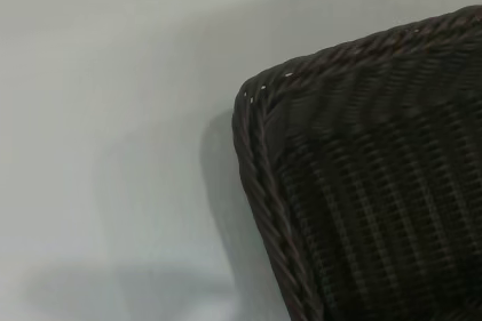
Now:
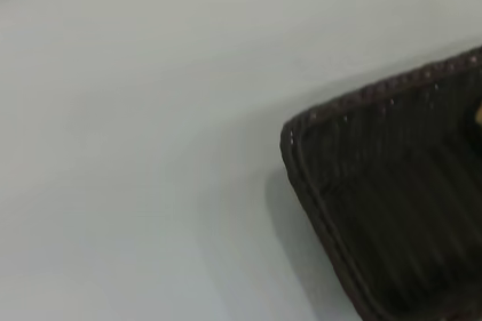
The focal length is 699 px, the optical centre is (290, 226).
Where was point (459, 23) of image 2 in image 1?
out of view
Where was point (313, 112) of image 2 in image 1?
[288, 70]
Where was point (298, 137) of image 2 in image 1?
[261, 109]
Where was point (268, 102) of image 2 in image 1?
[217, 5]
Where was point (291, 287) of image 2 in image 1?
[225, 288]
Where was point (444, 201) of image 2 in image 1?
[440, 188]
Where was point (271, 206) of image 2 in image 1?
[209, 168]
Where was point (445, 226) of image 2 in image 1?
[437, 224]
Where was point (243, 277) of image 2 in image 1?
[160, 269]
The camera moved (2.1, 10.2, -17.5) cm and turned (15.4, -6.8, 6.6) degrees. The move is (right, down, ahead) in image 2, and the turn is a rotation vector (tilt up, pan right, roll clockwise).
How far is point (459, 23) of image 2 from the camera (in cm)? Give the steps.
Same point in image 1: out of view, so can't triangulate
Depth ≈ 70.2 cm
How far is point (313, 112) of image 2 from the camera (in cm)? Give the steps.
Same point in image 1: (288, 70)
Lens distortion: small
With the camera's turn undone = (288, 70) rotated by (-15.4, 6.8, -6.6) degrees = (364, 256)
Disparity in y = 256 - 112 = 144 px
Pixels from centre = 256 - 226 = 30 px
Depth = (focal length × move down - pixels from centre × move ahead) / disparity = (699 × 10.2 - 30 × (-17.5)) / 144 = (7129.8 - (-525)) / 144 = 7654.8 / 144 = 53.2 cm
